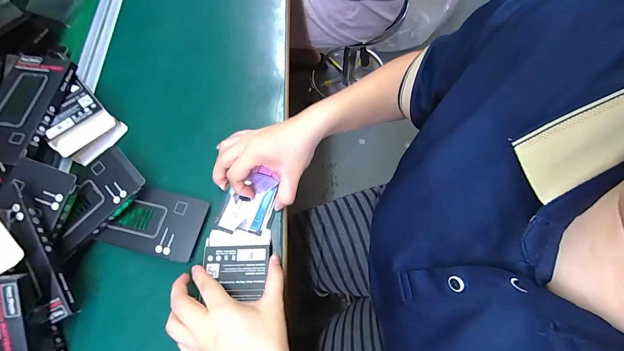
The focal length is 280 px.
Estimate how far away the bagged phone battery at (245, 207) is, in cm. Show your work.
Endpoints: (263, 166), (240, 230)
Physical span ≈ 8.6 cm
Apparent span = √((263 − 240)² + (230 − 166)²) = 68 px
Distance = focal length × physical span / apparent span = 280 × 8.6 / 68 = 35.4 cm
